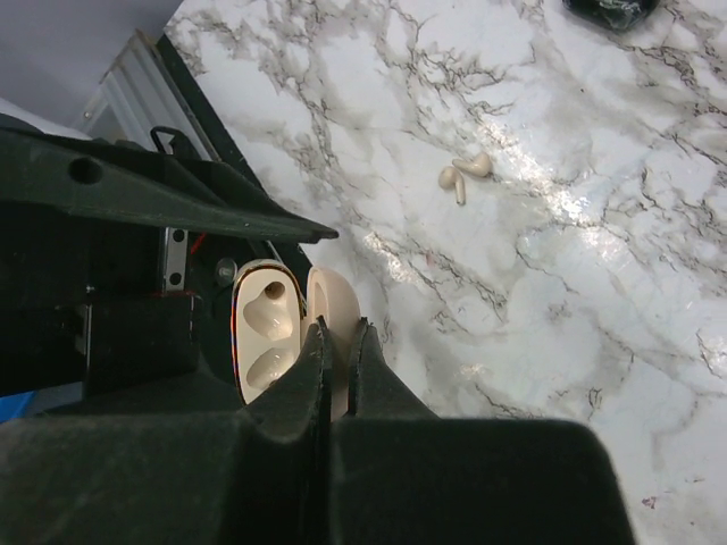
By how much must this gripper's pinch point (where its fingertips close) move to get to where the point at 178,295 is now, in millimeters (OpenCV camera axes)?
(-78, -10, 51)

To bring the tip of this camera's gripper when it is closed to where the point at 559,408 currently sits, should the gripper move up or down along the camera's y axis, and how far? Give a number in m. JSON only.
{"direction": "down", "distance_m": 0.073}

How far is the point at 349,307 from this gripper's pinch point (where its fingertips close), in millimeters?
14

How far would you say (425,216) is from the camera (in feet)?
1.215

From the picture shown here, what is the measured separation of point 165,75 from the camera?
55.4 cm

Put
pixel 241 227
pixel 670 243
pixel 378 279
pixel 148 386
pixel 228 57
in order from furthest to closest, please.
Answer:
pixel 228 57, pixel 378 279, pixel 670 243, pixel 148 386, pixel 241 227

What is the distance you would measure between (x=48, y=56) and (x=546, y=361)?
0.672m

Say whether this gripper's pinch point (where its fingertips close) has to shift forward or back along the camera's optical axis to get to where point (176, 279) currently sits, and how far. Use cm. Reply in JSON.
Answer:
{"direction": "forward", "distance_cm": 5.5}

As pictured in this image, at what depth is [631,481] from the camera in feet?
0.932

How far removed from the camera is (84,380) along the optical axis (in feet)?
0.583

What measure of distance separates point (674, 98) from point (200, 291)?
0.446 m

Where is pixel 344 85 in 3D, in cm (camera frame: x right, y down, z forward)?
(-2.1, -18.0, 42.3)

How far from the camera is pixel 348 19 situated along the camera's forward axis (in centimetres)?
42.9

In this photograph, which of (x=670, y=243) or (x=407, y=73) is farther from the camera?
(x=407, y=73)

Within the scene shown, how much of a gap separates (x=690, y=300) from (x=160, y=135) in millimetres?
552

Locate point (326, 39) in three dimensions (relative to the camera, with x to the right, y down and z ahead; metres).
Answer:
(-0.040, -0.234, 0.439)

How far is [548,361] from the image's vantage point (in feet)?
1.033

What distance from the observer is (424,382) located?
0.356 metres

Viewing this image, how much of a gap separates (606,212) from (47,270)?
32.0cm

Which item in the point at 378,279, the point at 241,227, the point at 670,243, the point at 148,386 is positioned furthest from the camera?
the point at 378,279

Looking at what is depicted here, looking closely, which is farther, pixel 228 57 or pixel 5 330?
pixel 228 57

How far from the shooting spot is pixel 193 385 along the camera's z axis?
0.197 meters

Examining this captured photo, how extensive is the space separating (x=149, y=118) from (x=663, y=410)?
0.608 meters

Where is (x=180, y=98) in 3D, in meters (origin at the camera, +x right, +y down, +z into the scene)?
(-0.225, -0.213, 0.534)

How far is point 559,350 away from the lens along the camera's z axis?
12.29 inches

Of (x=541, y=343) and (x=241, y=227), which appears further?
(x=541, y=343)

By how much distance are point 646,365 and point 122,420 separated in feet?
1.072
